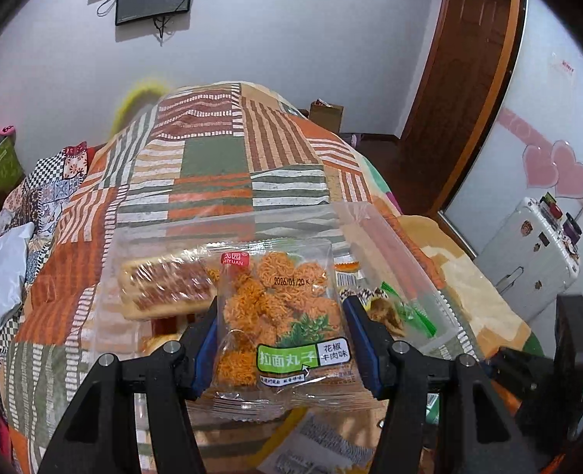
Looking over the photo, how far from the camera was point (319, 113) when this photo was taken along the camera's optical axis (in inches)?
51.04

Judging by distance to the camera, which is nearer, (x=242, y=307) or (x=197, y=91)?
(x=242, y=307)

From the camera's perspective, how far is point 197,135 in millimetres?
388

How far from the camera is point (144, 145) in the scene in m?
0.353

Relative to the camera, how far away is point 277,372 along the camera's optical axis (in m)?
0.082

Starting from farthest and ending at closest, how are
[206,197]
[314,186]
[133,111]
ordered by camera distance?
[133,111], [314,186], [206,197]

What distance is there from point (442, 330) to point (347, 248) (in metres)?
0.163

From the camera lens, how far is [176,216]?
0.928ft

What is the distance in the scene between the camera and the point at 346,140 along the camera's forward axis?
1403 mm

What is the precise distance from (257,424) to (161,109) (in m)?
0.586

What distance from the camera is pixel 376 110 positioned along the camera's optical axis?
178.7cm

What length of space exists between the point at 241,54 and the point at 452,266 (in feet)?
4.754

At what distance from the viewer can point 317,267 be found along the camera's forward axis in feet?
0.391

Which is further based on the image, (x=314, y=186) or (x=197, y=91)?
(x=197, y=91)

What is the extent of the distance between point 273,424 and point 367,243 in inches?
9.28

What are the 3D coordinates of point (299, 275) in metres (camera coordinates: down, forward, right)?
(0.019, 0.114, 0.004)

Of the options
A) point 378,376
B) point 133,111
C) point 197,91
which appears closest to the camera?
point 378,376

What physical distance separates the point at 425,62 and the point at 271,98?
1.874m

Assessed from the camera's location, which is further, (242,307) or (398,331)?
(398,331)

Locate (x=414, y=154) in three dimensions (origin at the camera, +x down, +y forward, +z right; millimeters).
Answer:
(-772, 1919, 1153)

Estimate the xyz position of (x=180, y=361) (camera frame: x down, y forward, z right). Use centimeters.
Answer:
(4.3, 6.7, -3.8)

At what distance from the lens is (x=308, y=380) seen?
0.265ft

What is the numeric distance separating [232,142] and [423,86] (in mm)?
2078
